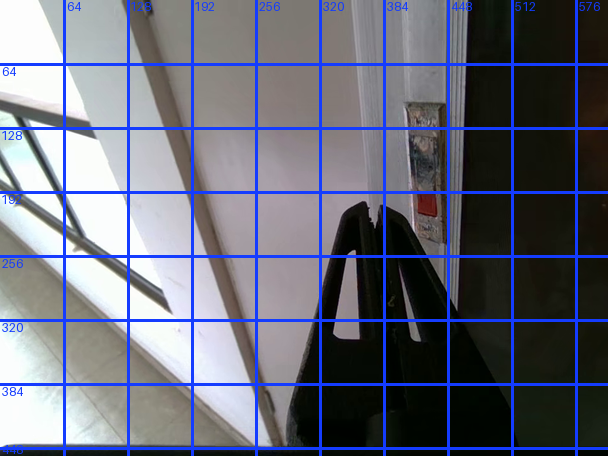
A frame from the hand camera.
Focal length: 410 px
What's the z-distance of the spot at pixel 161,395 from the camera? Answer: 6.3 feet
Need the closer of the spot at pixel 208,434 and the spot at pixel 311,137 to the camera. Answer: The spot at pixel 311,137
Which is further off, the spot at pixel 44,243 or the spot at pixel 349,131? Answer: The spot at pixel 44,243
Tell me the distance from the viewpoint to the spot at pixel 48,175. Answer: 6.6 feet
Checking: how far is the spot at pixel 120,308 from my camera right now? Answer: 6.7 feet
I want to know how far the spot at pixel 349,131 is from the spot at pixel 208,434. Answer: 5.2 feet
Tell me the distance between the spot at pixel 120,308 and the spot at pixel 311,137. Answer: 5.8 feet
